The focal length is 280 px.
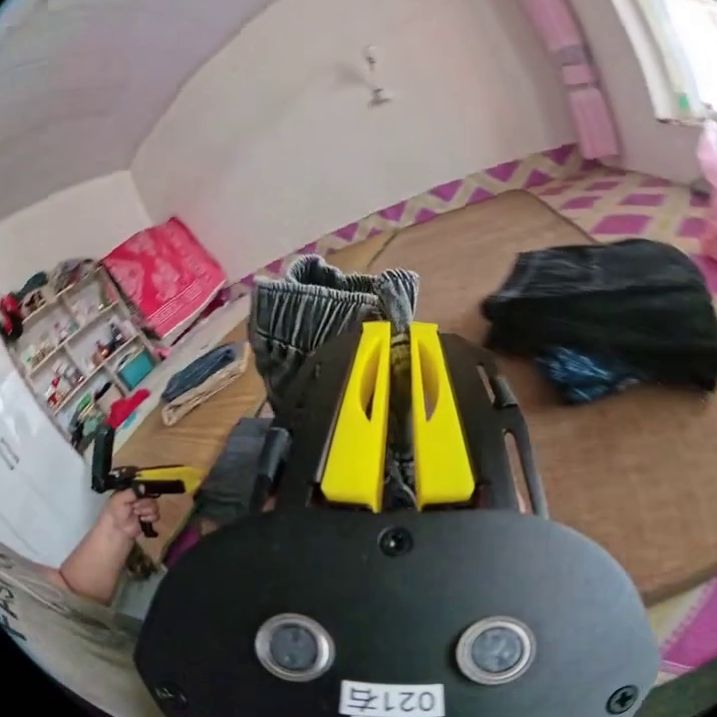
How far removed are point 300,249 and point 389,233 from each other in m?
0.81

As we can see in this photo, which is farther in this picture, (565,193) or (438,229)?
(438,229)

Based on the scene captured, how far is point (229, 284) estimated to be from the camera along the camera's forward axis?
9.079 feet

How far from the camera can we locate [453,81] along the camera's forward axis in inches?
43.73

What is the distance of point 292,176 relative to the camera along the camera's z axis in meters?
1.87

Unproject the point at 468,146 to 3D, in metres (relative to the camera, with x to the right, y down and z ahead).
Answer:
(0.641, -1.295, 1.356)

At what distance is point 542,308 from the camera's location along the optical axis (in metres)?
0.38

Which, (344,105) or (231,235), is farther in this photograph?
(231,235)

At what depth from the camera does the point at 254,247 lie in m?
2.39

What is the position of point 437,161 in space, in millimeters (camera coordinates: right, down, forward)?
(468, -1240, 1488)

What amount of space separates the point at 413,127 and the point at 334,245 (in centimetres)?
105.1

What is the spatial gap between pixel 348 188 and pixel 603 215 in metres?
1.64

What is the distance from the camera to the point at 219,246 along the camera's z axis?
2515mm

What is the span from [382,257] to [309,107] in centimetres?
126.8

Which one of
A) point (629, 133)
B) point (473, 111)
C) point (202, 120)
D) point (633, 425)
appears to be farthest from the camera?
point (202, 120)

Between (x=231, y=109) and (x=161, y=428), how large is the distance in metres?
2.27

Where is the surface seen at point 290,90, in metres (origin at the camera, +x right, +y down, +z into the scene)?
(-0.568, -1.806, 1.420)

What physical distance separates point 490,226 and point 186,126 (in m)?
2.72

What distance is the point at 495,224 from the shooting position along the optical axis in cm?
104.7

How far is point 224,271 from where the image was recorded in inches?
106.34

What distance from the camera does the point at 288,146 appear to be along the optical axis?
171.7 cm

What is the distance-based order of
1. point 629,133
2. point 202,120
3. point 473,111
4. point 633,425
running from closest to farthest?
point 633,425 → point 629,133 → point 473,111 → point 202,120
